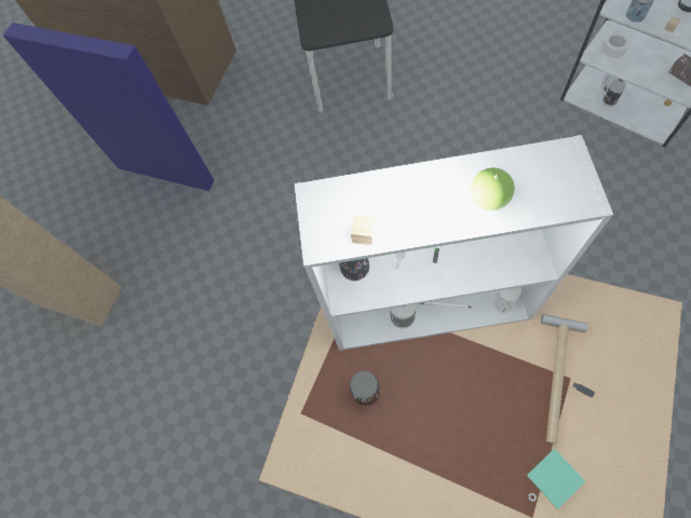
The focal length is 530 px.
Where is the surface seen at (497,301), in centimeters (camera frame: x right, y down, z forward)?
(39.2, 11.0, 136.4)

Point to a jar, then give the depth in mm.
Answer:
[365,387], 1266 mm

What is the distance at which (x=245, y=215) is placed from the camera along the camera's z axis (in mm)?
2643

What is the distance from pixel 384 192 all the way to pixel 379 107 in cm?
203.8

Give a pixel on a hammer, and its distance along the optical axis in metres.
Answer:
(558, 368), 1.319 metres

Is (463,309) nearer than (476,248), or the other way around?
(476,248)

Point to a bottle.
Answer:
[506,299]

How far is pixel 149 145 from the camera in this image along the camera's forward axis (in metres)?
2.453

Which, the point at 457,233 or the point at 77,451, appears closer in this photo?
the point at 457,233

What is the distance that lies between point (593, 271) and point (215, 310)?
1.724 metres

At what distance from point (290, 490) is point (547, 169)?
943 millimetres

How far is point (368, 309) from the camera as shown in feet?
3.746

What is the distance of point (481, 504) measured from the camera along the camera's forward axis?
1236 millimetres

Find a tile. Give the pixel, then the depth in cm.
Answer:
(556,478), 123.4 cm

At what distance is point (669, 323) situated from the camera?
1.364 meters

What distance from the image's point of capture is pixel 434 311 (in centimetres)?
142.1

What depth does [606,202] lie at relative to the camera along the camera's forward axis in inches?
34.63

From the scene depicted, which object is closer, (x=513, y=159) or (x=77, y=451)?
(x=513, y=159)

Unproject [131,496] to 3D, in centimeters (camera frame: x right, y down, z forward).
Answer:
(-87.5, 97.2, 215.5)

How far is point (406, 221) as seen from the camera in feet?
2.953

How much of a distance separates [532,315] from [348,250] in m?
0.694
